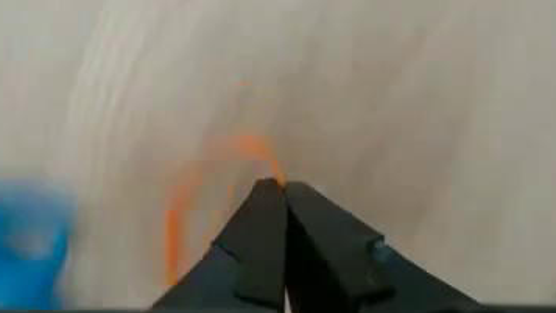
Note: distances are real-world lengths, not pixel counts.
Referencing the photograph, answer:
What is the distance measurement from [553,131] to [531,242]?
2.7cm

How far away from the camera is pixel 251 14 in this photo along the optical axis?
11.8 cm

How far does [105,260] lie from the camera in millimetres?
124

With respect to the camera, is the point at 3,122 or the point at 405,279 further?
the point at 3,122

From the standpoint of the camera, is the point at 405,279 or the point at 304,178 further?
the point at 304,178

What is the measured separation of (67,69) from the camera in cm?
11.7

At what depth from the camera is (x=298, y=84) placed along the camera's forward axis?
0.12 m

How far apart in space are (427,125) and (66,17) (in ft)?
0.30

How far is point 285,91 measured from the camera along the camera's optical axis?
12.1cm

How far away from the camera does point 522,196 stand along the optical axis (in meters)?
0.13

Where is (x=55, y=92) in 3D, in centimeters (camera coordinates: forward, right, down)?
(11.8, -5.4, -1.6)

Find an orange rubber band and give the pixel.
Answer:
(195, 203)

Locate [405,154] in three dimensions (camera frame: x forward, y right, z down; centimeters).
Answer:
(12.5, 3.0, -0.1)

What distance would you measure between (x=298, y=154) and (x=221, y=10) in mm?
39

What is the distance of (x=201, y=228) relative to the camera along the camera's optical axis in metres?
0.12

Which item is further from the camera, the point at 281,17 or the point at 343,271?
the point at 281,17

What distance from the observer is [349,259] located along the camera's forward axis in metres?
0.07

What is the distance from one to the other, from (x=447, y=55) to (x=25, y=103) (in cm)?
10.3
